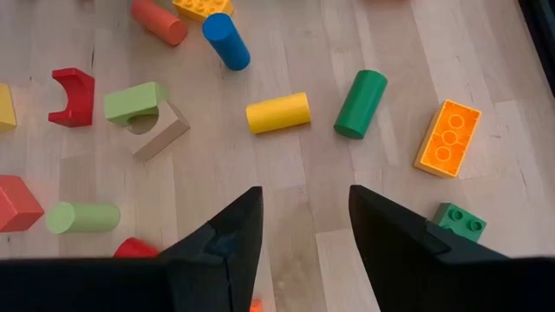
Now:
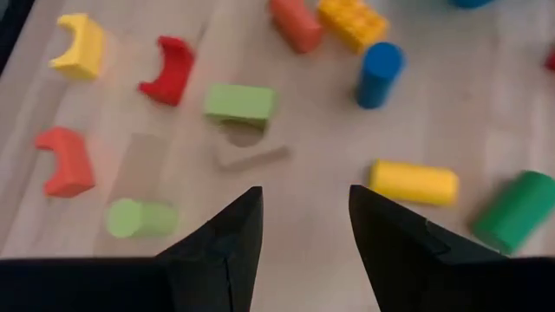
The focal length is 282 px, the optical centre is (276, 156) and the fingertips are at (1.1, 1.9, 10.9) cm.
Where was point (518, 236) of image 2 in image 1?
[360, 121]
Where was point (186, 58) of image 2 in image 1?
[84, 83]
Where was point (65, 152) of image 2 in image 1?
[4, 193]
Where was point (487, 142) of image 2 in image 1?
[332, 62]
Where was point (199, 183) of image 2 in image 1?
[126, 176]
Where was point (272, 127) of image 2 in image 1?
[161, 109]
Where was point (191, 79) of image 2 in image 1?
[95, 98]
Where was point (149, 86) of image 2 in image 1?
[58, 115]
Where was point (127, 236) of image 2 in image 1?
[64, 230]
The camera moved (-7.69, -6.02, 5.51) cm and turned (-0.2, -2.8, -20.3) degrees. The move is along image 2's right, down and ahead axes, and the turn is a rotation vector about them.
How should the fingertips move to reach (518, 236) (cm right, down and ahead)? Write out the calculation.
In image 1: (360, 121)
Lens distortion: small
Without the rotation = (360, 121) rotated by (0.2, 2.8, 20.3) degrees = (382, 154)
Shift in x = 382 − 518 = -136 px
Pixels from centre = 382 − 276 = 106 px
Depth = (focal length × move right − pixels from centre × move ahead) / shift = (282 × (-7.69) − 106 × 5.51) / (-136) = (-2168.58 − 584.06) / (-136) = -2752.64 / (-136) = 20.2 cm
Right of the camera ≈ 17.5 cm
Down from the camera ≈ 5.8 cm
From the fingertips = (right, down, depth) − fingertips = (17.5, 5.8, 20.2) − (1.1, 1.9, 10.9) = (16.4, 3.9, 9.3) cm
Between the fingers? no
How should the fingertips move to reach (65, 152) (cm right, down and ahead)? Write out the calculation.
In image 1: (4, 193)
Lens distortion: small
Without the rotation = (4, 193) rotated by (0.2, 2.8, 20.3) degrees = (33, 100)
Shift in y = 100 − 152 = -52 px
Pixels from centre = 100 − 156 = -56 px
Depth = (focal length × move down − pixels from centre × move ahead) / shift = (282 × (-6.02) − (-56) × 5.51) / (-52) = (-1697.64 − (-308.56)) / (-52) = -1389.08 / (-52) = 26.7 cm
Right of the camera ≈ -20.2 cm
Down from the camera ≈ -0.4 cm
From the fingertips = (right, down, depth) − fingertips = (-20.2, -0.4, 26.7) − (1.1, 1.9, 10.9) = (-21.3, -2.3, 15.8) cm
Between the fingers? no
